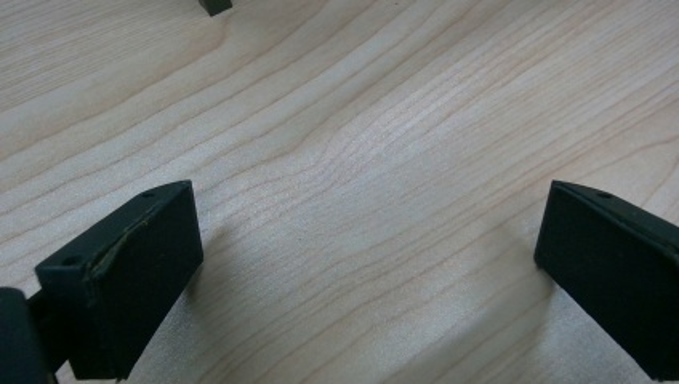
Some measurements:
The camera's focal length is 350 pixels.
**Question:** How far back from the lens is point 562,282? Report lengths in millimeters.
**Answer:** 90

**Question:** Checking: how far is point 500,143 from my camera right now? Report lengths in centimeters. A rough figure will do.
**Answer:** 15

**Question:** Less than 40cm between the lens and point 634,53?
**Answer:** yep

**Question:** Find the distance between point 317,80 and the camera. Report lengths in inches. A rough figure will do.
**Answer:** 6

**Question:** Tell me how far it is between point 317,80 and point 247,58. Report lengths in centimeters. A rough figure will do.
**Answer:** 4

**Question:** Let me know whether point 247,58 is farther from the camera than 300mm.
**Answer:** nope

